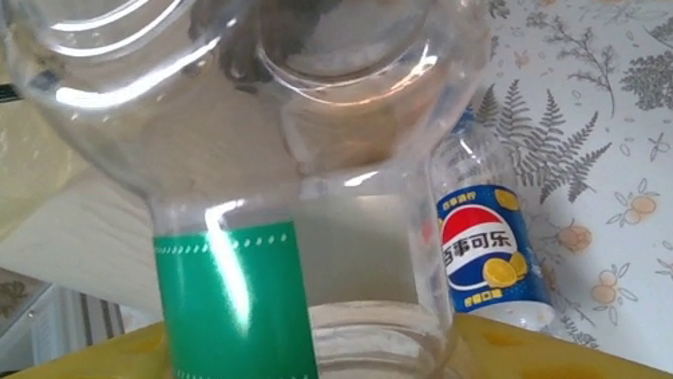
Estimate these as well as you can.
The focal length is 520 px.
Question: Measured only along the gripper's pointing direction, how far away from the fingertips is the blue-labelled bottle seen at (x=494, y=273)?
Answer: About 15.9 cm

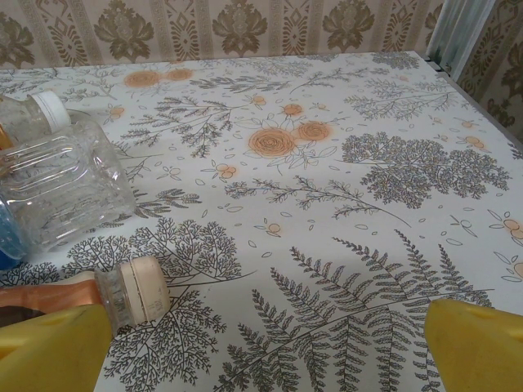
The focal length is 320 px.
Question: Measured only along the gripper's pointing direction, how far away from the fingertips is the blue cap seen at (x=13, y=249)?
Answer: About 7.3 cm

